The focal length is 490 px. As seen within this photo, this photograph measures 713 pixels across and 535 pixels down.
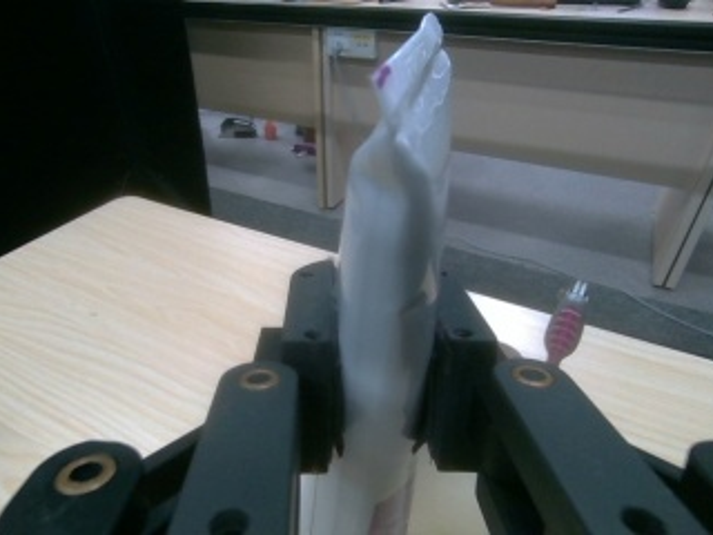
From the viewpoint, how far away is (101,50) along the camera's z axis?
1330 millimetres

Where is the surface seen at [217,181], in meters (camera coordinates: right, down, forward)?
(-0.639, -0.392, 2.178)

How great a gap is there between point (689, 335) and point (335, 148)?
1.26m

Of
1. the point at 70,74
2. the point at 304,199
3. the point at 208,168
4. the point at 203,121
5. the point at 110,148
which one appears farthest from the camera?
the point at 203,121

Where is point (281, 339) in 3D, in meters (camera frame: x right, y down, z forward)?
(-0.012, 0.012, 0.078)

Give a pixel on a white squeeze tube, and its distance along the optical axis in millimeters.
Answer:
(393, 224), 69 millimeters

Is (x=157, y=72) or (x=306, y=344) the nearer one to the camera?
(x=306, y=344)

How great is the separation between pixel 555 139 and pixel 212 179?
146.1 centimetres

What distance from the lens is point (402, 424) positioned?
0.08 m

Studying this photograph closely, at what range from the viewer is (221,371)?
0.41 m

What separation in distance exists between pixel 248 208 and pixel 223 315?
157.8cm

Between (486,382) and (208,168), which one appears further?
(208,168)

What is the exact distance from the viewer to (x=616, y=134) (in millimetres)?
1376

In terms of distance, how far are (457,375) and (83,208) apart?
5.251 feet

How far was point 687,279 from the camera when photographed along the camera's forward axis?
1.58 meters

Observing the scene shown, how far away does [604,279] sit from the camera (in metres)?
1.59

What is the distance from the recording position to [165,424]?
1.180ft

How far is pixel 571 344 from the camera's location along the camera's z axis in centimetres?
19.8
